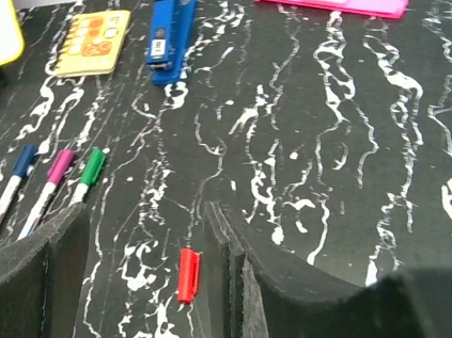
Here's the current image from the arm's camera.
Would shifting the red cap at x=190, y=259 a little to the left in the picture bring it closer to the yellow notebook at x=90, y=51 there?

yes

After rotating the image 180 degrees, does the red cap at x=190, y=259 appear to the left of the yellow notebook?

yes

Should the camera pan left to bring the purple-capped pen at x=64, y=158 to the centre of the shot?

yes

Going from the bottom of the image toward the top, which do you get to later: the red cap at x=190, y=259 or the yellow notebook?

the yellow notebook

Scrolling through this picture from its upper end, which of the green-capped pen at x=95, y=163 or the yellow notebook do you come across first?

the yellow notebook

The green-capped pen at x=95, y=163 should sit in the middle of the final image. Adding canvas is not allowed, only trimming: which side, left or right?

right

